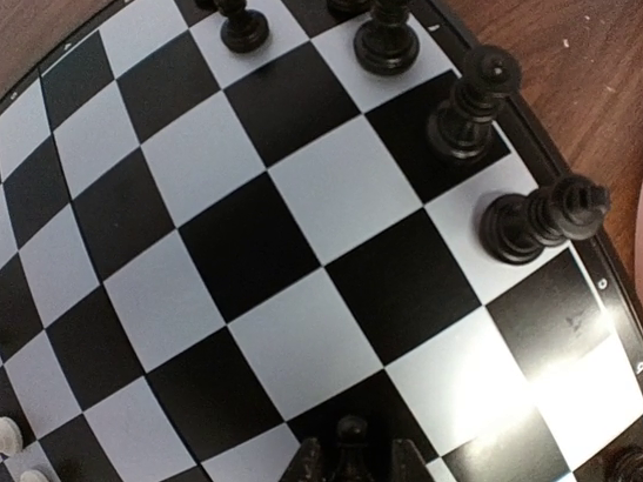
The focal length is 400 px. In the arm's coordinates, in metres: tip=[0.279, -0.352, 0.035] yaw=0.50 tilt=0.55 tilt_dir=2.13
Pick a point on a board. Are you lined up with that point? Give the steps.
Board: pixel (229, 258)
Where the gripper would land: (359, 449)
Offset right in the picture ≈ -0.036 m
Offset up in the picture ≈ 0.051 m
Picture right, in the arm's axes = (cos(yaw), sin(yaw)) = (cos(0.50), sin(0.50)) = (0.878, 0.479)
Picture up, in the arm's axes = (-sin(yaw), cos(yaw)) = (-0.479, 0.878)
Move = offset right × picture right + offset up × picture up = -0.036 × (0.878, 0.479) + 0.051 × (-0.479, 0.878) = (-0.056, 0.028) m
New position = tip + move = (0.279, -0.352) + (-0.056, 0.028) = (0.223, -0.324) m
Distance to move = √((-0.056)² + 0.028²) = 0.063 m
Lined up (within 0.02 m)? 0.063 ≥ 0.02, so no
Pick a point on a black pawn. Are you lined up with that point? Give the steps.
Black pawn: pixel (245, 31)
Where the gripper would land: (359, 449)
Offset right in the picture ≈ -0.035 m
Offset up in the picture ≈ 0.120 m
Picture right, in the arm's axes = (cos(yaw), sin(yaw)) = (cos(0.50), sin(0.50)) = (0.878, 0.479)
Picture up, in the arm's axes = (-sin(yaw), cos(yaw)) = (-0.479, 0.878)
Move = offset right × picture right + offset up × picture up = -0.035 × (0.878, 0.479) + 0.120 × (-0.479, 0.878) = (-0.088, 0.089) m
New position = tip + move = (0.279, -0.352) + (-0.088, 0.089) = (0.191, -0.263) m
Distance to move = √((-0.088)² + 0.089²) = 0.125 m
Lined up (within 0.02 m)? 0.125 ≥ 0.02, so no
